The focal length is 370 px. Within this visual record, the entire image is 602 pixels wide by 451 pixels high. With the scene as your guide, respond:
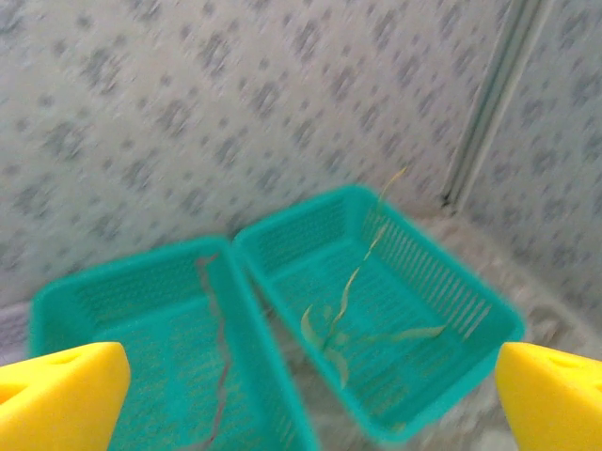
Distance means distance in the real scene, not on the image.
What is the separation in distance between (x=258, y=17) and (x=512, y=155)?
52.6 cm

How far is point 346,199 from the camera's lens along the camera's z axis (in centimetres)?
64.9

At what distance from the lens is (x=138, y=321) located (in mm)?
559

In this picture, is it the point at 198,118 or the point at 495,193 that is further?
the point at 495,193

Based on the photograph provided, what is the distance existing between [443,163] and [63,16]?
664mm

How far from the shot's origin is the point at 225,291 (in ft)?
1.810

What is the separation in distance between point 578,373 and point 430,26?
0.559 meters

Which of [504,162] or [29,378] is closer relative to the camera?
[29,378]

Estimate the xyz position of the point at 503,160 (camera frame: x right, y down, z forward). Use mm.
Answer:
(377, -125, 696)

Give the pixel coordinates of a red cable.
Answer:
(223, 351)

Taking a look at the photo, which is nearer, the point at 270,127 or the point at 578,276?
the point at 270,127

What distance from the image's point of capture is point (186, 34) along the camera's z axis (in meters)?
0.380

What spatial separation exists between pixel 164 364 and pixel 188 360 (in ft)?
0.110

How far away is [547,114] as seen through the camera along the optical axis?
59.8 cm

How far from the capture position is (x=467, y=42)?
570mm

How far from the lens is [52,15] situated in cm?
32.0

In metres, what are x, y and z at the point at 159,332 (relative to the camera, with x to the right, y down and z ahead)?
(-0.219, 0.159, 0.551)

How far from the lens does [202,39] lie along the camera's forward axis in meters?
0.391
